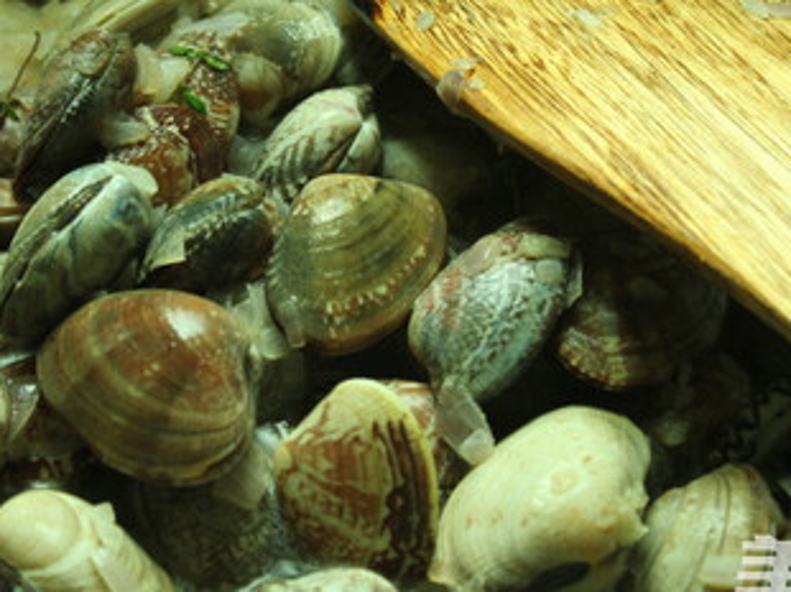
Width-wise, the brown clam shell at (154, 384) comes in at 0.036 metres.
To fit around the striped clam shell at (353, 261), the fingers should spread 0.034 metres.
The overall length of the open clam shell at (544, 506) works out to 0.040 metres.
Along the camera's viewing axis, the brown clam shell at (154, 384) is 0.381 metres out.
